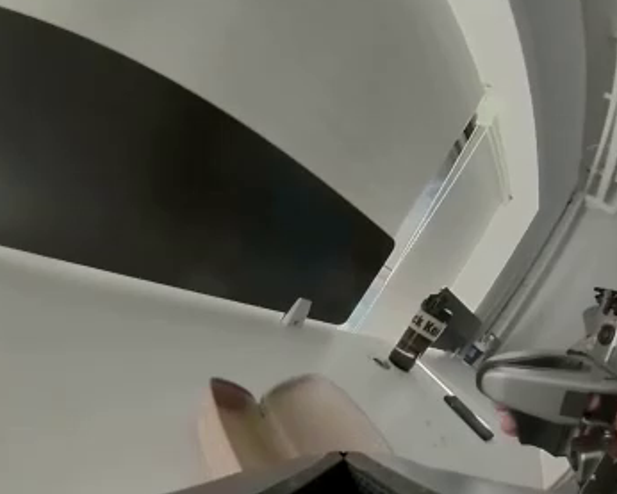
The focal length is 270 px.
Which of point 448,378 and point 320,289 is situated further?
point 448,378

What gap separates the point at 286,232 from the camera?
0.44 m

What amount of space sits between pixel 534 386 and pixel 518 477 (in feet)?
1.55

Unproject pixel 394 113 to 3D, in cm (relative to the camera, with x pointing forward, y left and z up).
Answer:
(71.4, -22.1, 37.3)

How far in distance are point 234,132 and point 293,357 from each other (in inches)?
12.72

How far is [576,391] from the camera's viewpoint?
10.5cm

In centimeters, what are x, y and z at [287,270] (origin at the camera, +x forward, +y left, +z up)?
(47.1, 3.6, -3.9)

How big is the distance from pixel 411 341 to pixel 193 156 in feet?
1.91

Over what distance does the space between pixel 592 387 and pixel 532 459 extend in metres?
0.68

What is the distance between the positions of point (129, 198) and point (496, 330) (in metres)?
2.73

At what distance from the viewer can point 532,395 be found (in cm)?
12.3

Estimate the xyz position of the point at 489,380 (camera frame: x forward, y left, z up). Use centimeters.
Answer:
(14.7, -12.8, -8.9)

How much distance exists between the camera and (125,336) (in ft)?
0.84

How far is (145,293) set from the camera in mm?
351

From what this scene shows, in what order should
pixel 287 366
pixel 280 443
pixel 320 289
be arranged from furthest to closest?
pixel 320 289 > pixel 287 366 > pixel 280 443

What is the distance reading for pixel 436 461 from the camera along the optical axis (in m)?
0.27

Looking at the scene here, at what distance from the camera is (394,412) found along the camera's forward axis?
14.44 inches

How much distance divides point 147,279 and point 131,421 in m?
0.22

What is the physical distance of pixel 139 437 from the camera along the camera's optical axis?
6.02 inches

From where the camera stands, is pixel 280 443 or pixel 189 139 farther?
pixel 189 139

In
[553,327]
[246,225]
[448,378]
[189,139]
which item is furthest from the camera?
[553,327]

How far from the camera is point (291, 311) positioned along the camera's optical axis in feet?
1.65

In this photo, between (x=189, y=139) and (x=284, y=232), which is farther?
(x=284, y=232)
